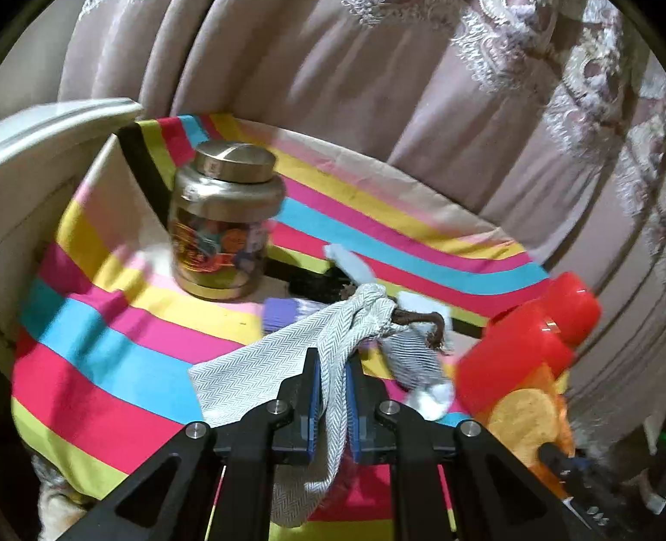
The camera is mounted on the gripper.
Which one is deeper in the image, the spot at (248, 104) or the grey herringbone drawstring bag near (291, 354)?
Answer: My answer is the spot at (248, 104).
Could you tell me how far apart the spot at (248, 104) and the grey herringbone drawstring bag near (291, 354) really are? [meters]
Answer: Roughly 0.516 meters in a straight line.
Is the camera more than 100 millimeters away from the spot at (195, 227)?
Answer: yes
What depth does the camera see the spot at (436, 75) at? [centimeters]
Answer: It's roughly 41.6 centimeters from the lens.
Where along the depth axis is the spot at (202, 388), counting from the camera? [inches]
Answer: Approximately 5.4 inches.
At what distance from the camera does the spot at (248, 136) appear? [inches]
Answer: It's 18.8 inches away.
